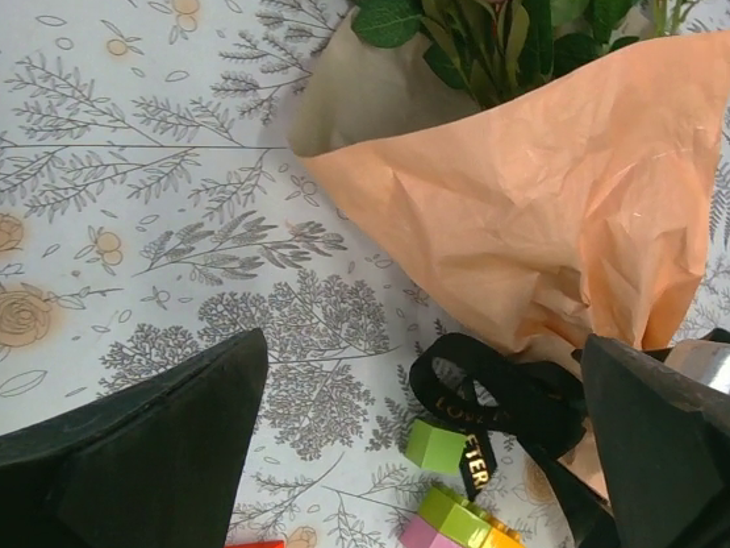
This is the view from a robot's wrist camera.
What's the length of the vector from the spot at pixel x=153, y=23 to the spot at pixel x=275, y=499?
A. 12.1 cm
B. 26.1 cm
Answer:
B.
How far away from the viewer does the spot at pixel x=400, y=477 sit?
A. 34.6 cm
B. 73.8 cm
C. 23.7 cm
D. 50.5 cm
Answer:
A.
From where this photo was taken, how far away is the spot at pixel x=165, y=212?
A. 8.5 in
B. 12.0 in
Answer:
B.
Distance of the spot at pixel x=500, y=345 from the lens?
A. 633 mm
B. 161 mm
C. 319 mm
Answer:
C.
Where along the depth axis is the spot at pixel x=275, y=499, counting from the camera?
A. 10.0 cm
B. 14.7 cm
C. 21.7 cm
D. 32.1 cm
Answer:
D.
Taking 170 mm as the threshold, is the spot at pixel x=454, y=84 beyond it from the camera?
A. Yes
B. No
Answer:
A.
